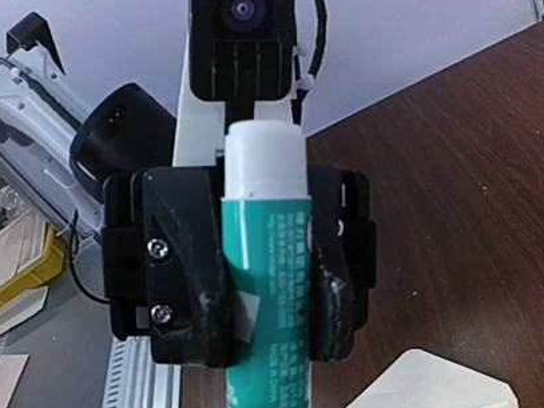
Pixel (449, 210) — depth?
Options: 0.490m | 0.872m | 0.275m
0.490m
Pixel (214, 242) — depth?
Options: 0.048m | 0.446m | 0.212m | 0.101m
0.101m
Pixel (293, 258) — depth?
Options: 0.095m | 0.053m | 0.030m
0.095m
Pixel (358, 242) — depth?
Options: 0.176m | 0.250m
0.176m
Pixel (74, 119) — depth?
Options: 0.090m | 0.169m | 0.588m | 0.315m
0.315m
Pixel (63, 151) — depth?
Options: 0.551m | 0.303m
0.303m
